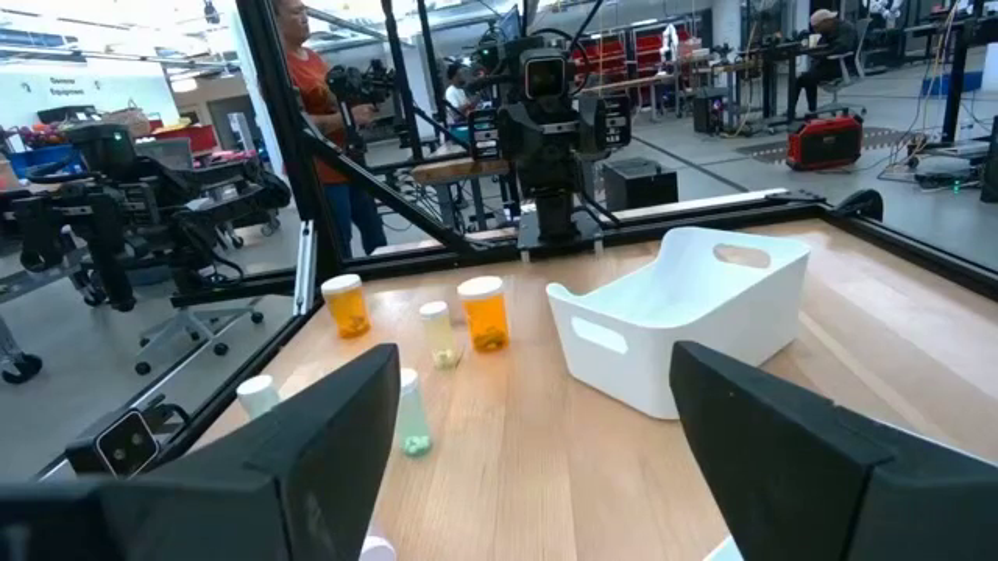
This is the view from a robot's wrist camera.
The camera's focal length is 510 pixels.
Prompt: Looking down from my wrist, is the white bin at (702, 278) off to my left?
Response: No

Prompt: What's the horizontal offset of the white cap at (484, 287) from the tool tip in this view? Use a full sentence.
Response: Lining my fingers up with the white cap at (484, 287) takes a sideways move of 2.6 cm to the left.

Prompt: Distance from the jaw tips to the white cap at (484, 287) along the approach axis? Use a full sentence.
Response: In the gripper's forward direction, the gap from the tips to the white cap at (484, 287) measures 37.5 cm.

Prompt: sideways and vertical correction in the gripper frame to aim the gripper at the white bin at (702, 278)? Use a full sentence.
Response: To line the gripper up with the white bin at (702, 278) in its own frame, it should move 18.9 cm to the right and 11.6 cm down.

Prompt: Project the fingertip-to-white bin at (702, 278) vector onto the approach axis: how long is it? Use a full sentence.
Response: The fingertips would draw even with the white bin at (702, 278) after a forward move of 37.2 cm.

